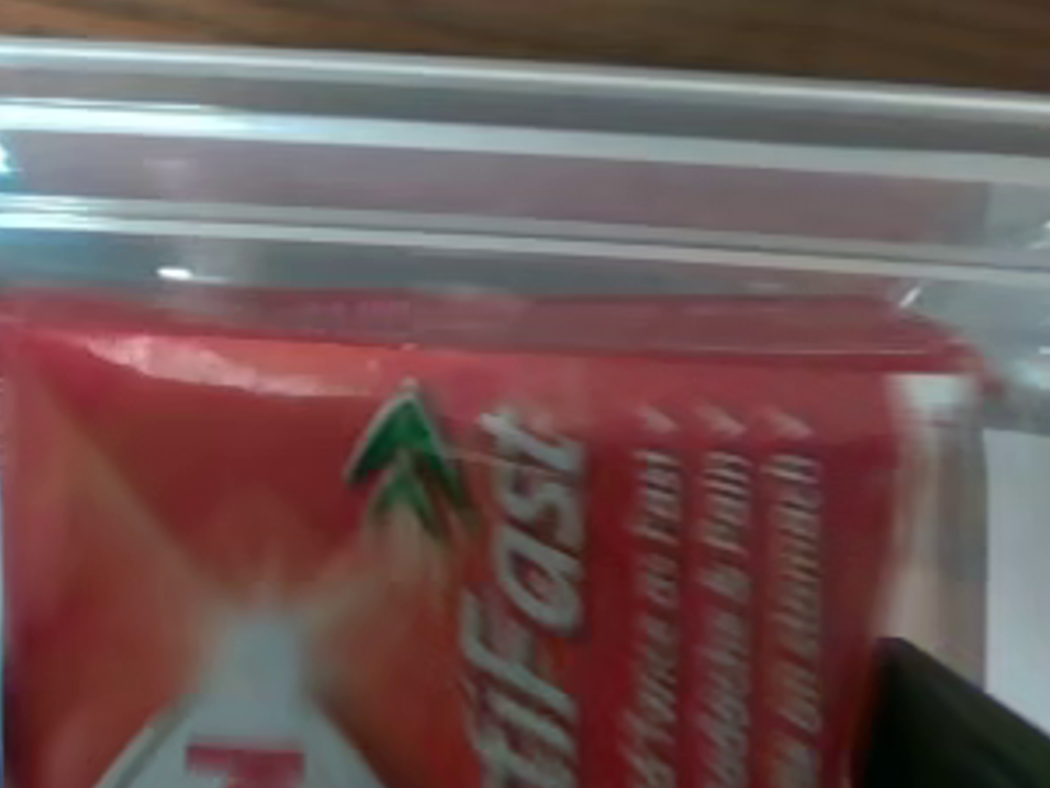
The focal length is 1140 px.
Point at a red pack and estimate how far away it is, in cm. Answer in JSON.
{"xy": [449, 548], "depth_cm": 8.2}
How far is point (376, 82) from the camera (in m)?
0.16
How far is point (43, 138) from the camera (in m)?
0.16
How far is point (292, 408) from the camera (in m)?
0.08
